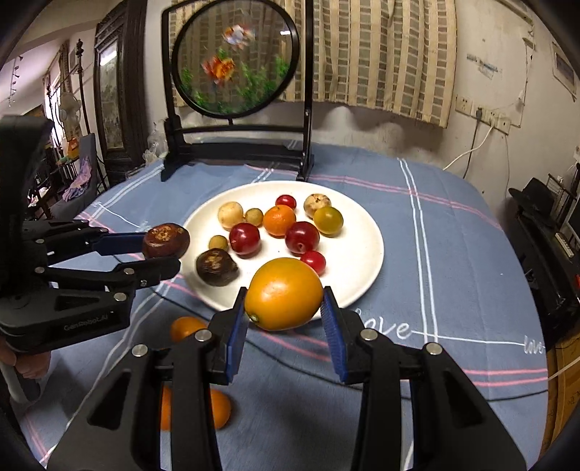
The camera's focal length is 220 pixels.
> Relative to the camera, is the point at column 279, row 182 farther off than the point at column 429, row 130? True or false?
false
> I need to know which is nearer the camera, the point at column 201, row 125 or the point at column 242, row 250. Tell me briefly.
Should be the point at column 242, row 250.
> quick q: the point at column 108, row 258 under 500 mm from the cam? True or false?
true
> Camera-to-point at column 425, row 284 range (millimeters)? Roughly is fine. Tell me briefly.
Somewhere near 228 mm.
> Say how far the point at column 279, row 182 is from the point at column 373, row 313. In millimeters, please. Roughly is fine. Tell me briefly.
Straight line: 251 mm.
